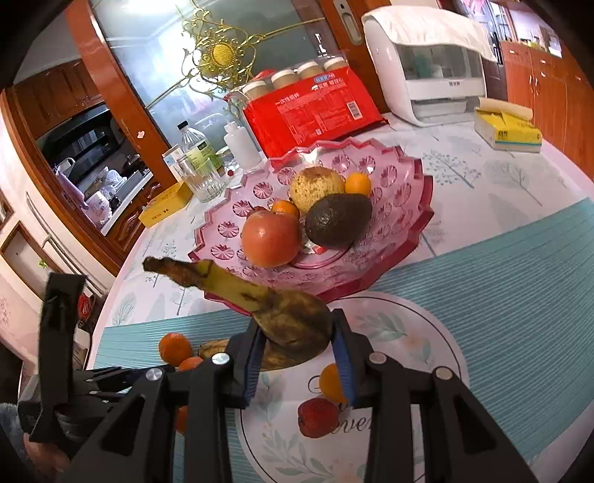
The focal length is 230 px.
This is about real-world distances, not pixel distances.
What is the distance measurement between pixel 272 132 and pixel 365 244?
32.6cm

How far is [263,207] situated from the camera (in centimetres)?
30.1

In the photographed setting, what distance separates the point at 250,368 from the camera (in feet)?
0.262

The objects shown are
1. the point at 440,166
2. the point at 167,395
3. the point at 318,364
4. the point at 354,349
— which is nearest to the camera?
the point at 167,395

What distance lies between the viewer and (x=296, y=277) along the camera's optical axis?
0.242 metres

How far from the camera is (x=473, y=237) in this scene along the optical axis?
7.70 inches

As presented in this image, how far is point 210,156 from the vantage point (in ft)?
1.803

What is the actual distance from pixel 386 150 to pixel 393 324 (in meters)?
0.206

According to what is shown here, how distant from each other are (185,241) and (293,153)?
0.904 ft

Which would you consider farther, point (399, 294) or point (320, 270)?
point (320, 270)

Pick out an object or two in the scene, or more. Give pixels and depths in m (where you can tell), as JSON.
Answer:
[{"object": "pink glass dish", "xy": [405, 208]}, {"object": "banana", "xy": [286, 320], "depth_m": 0.097}]

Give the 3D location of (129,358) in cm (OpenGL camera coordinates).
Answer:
(-27.4, -16.7, -26.6)

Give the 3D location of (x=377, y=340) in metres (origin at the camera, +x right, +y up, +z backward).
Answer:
(0.068, -0.072, -0.177)

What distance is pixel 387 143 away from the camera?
1.274ft

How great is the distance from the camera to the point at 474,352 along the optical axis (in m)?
0.131

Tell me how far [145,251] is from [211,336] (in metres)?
0.388

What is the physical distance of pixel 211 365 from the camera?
0.074m

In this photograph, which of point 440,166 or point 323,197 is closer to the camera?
point 323,197
